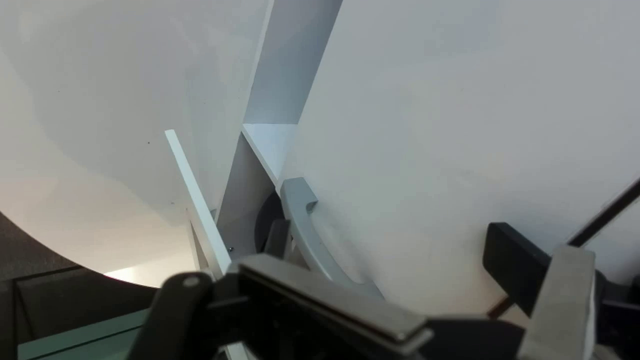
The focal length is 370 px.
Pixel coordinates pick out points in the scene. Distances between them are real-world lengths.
How far are the spot at pixel (56, 242) and the spot at pixel (28, 147) from each other? ~15.6 centimeters.
From the camera's point of view, which is nearer: the spot at pixel (56, 242) or the spot at pixel (403, 104)? The spot at pixel (403, 104).
i need the depth for the spot at pixel (375, 38) ~21.6 centimeters.
From where this photo was taken, how far away is the spot at pixel (505, 238)? ~14.1 centimeters.
what depth is the spot at pixel (28, 147) at ~37.0 centimeters.
Which would the camera see as farther away: the spot at pixel (189, 269) or the spot at pixel (616, 141)? The spot at pixel (189, 269).
